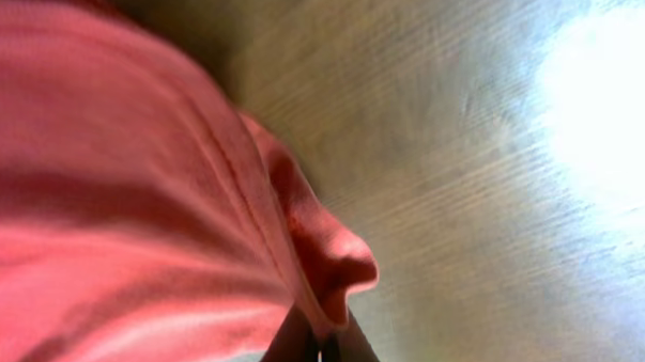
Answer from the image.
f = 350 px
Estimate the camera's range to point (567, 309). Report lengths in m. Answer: 0.129 meters from the camera.
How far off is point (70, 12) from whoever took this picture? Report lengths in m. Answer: Approximately 0.074 meters.
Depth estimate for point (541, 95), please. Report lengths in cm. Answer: Close to 8.1 centimeters.
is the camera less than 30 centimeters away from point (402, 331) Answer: yes
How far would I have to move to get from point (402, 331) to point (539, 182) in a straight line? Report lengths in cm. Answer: I'd say 8.4 centimeters.
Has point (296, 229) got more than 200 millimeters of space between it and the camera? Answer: no
